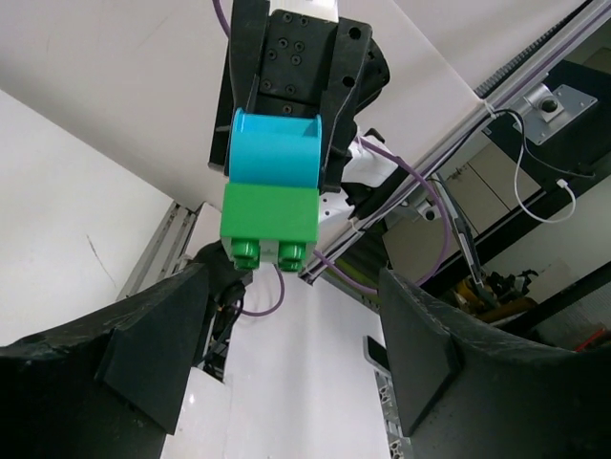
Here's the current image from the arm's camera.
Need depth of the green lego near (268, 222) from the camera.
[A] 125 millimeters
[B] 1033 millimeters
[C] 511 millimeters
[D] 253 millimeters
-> [A]
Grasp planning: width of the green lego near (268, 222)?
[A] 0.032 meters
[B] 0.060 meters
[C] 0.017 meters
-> [A]
